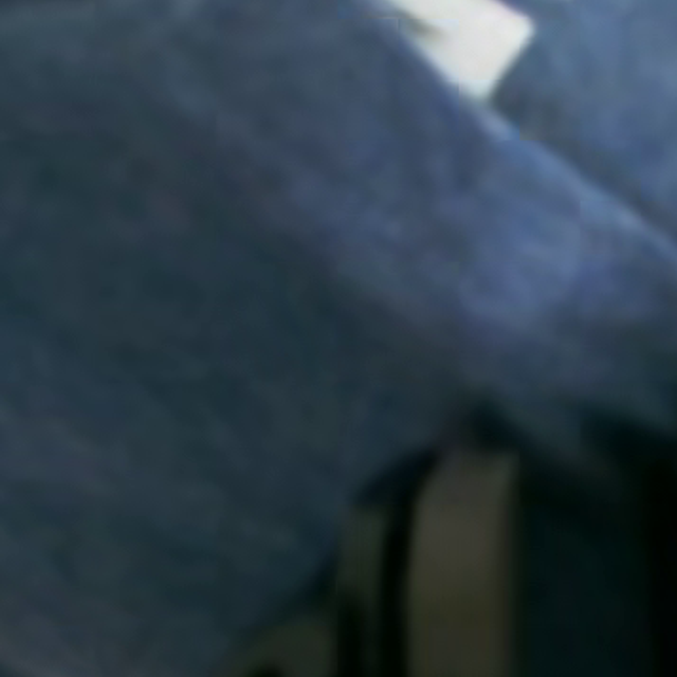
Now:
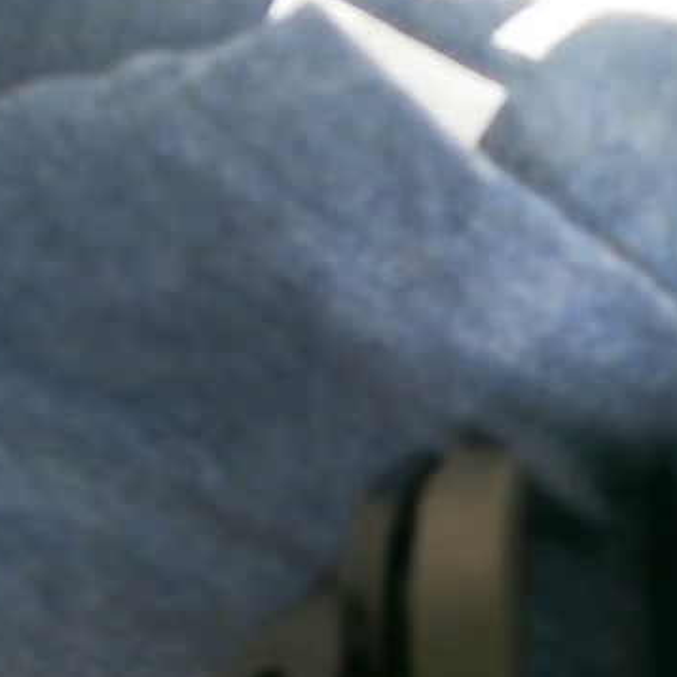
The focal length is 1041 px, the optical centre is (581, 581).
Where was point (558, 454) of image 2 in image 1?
[567, 422]
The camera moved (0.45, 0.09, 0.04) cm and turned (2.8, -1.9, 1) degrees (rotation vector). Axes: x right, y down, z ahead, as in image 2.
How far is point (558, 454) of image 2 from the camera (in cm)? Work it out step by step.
Match in image 1: (567, 422)
Lens distortion: small
Corrected for the turn = (567, 422) rotated by (-2.8, 1.9, -1) degrees = (599, 474)
Parallax in x = 599 − 558 = 41 px
Pixels from centre = 599 − 581 = 18 px
Depth = (focal length × move right − pixels from centre × move ahead) ÷ parallax = (1041 × 0.45 − 18 × 0.04) ÷ 41 = (468.45 − 0.72) ÷ 41 = 467.73 ÷ 41 = 11.4 cm
